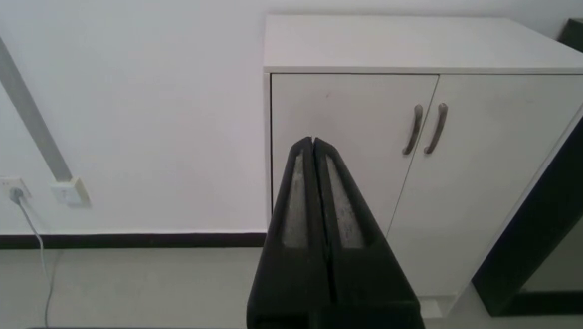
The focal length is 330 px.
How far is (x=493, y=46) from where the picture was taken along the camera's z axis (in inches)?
19.02

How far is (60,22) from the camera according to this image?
57.8 cm

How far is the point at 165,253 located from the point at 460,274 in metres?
0.785

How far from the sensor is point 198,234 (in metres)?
0.950

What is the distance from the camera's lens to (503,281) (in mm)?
791

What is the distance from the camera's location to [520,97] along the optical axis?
44.9 cm

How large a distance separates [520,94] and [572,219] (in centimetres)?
33.0

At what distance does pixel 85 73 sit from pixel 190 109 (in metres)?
0.211

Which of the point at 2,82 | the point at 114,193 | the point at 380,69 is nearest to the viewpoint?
the point at 380,69

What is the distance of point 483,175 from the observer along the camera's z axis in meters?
0.536

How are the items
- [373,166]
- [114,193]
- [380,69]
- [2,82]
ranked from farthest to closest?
[114,193] → [2,82] → [373,166] → [380,69]

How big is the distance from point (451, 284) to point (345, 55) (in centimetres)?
60.8

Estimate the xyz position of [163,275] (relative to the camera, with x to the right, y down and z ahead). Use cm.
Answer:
(-36.4, 31.5, 91.8)

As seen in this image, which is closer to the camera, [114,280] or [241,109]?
[241,109]

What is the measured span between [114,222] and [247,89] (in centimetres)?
56.6

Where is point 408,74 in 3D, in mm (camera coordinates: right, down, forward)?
(148, -115, 417)

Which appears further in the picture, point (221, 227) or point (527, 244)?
point (221, 227)

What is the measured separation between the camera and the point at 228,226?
94.7cm

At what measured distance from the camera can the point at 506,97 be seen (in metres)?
0.448

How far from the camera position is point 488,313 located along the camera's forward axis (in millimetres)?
885

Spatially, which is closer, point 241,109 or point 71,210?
point 241,109

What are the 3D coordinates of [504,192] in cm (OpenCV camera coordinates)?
(36.6, 4.9, 56.4)

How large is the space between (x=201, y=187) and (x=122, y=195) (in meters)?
0.209
